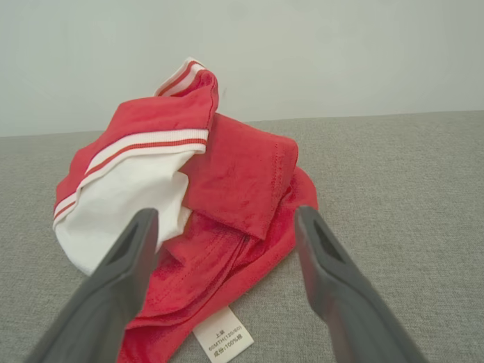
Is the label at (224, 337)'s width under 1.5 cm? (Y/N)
N.
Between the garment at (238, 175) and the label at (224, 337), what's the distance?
99 mm.
